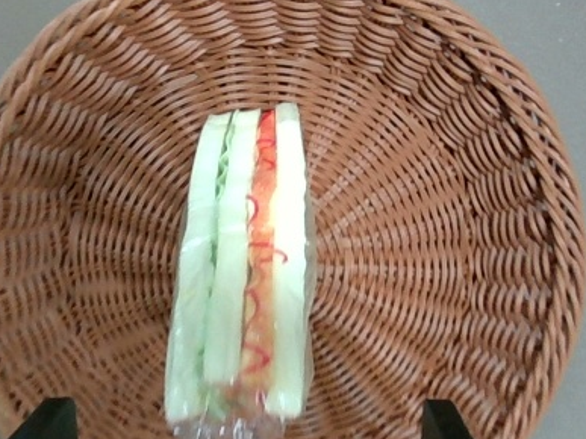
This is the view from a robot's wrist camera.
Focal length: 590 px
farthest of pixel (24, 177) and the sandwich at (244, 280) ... pixel (24, 177)
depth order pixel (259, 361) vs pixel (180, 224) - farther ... pixel (180, 224)
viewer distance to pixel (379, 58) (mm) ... 292
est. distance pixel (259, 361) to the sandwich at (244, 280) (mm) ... 30
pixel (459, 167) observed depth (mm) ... 306
